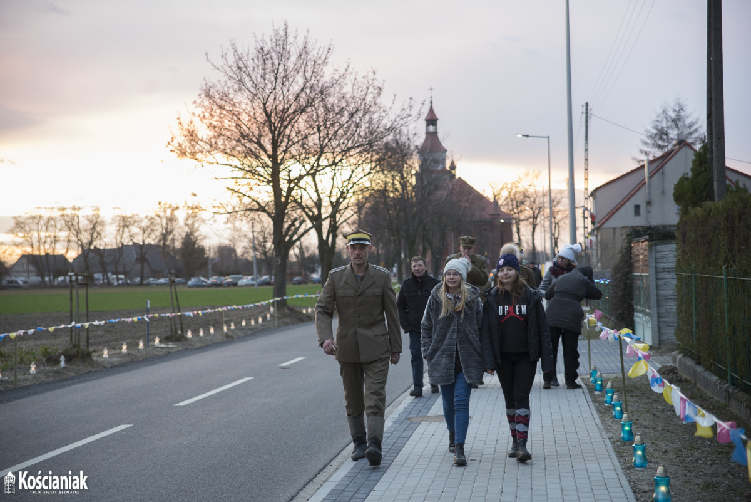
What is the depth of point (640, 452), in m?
5.887
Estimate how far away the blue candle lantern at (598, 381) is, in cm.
992.2
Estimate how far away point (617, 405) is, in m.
8.008
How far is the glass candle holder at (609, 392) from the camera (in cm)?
866.4
